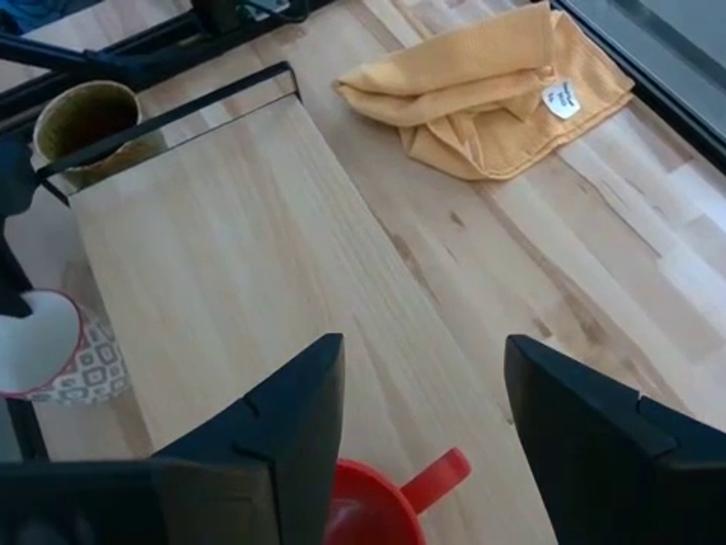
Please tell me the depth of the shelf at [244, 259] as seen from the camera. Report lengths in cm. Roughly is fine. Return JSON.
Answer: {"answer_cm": 36}
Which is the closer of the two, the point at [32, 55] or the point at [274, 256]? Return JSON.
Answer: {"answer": "point at [274, 256]"}
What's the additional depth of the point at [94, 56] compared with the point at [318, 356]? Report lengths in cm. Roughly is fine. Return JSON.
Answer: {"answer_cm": 49}
